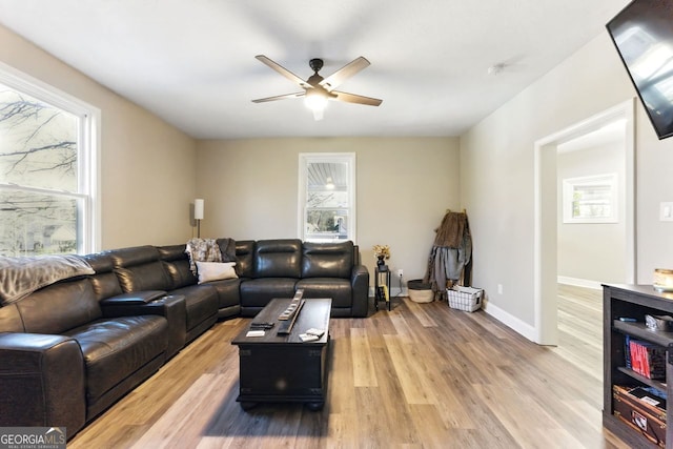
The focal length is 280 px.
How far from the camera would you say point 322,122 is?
162 inches

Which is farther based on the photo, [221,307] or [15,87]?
[221,307]

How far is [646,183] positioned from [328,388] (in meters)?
2.53

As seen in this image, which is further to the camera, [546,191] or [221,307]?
[221,307]

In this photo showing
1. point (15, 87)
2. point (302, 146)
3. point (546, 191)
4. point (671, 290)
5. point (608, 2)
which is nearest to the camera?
point (671, 290)

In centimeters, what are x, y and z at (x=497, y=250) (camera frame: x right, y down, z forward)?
(206, 34, 362)

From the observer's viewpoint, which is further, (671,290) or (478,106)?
(478,106)

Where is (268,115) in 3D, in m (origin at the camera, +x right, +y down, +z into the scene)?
(-0.91, -1.46, 3.81)

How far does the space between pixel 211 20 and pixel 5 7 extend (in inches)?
53.0

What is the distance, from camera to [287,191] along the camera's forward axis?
4887 mm

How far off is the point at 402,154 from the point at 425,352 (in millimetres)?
3268

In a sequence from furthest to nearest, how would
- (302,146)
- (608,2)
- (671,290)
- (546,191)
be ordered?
(302,146) → (546,191) → (608,2) → (671,290)

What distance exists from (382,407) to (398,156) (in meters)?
3.89

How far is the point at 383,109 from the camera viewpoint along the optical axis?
365 cm

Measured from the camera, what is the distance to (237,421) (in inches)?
68.4

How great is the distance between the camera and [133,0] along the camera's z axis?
6.03ft

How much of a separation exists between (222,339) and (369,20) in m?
3.18

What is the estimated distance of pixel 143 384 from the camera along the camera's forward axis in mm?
2145

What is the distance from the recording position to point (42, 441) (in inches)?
57.1

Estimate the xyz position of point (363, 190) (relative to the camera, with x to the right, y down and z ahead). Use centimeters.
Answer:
(46, -58, 486)

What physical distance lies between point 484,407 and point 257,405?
1.49 metres

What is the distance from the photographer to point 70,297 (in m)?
2.17

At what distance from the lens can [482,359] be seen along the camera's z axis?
100 inches
